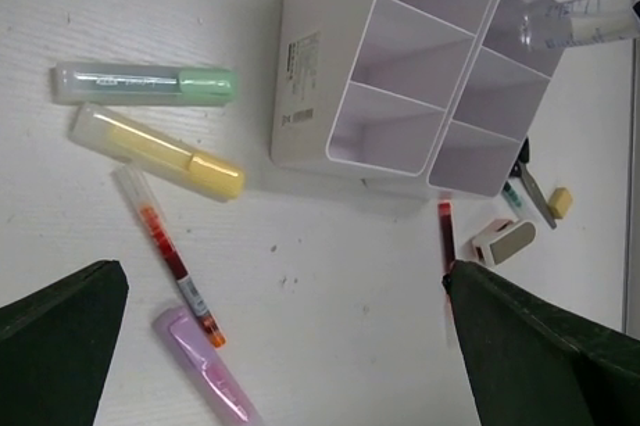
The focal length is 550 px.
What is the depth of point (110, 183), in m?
0.34
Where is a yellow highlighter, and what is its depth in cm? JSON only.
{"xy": [102, 129], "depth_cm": 33.2}
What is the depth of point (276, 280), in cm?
41.6
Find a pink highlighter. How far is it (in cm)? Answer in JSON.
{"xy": [188, 344], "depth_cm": 36.2}
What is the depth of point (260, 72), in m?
0.41
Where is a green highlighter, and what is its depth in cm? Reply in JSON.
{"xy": [83, 81], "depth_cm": 32.2}
